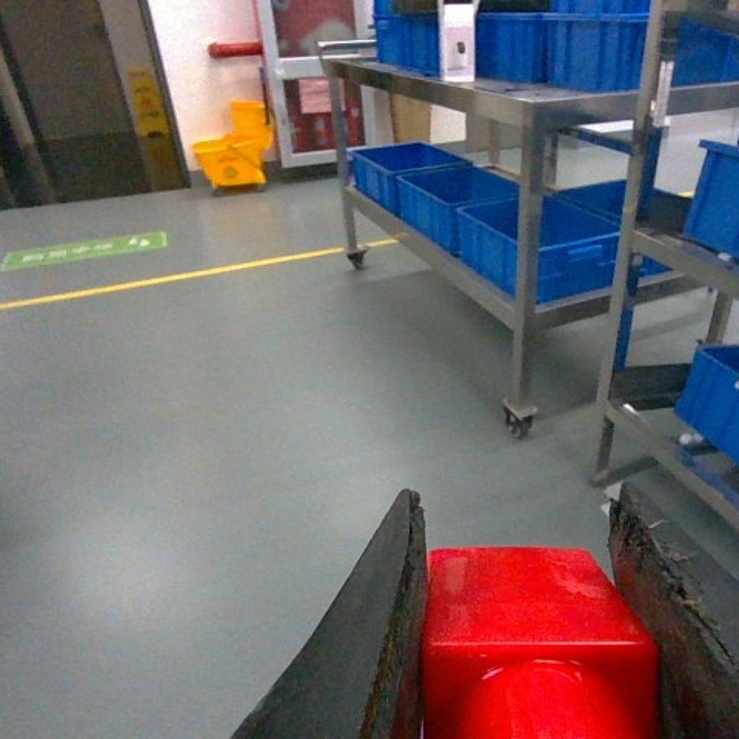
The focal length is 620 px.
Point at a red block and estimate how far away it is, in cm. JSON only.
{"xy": [531, 645], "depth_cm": 8.0}
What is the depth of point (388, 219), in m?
2.313
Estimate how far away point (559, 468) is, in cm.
166.3
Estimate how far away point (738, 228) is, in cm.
106.8
